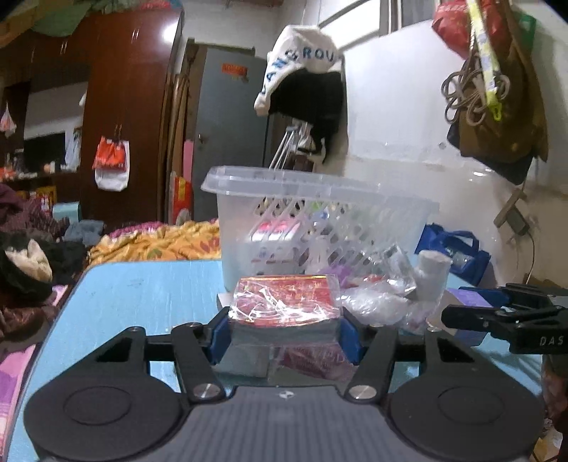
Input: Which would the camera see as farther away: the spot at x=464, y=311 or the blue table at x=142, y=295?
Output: Farther: the blue table at x=142, y=295
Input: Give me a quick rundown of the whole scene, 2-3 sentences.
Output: A black gripper with round pale fingertips is at a light blue table, with a reddish packet between the tips. Behind it are clear plastic-wrapped items and a white bin. The background is a cluttered room with brown doors, hanging bags and piles of cloth.
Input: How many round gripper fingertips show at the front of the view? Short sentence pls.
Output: Two round fingertips are visible.
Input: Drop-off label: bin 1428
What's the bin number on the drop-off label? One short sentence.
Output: The drop-off bin number is 1428.
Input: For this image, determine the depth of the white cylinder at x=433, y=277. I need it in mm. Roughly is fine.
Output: Maybe 266mm.
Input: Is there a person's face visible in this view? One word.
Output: No
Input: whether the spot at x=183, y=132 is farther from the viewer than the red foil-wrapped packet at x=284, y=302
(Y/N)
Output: Y.
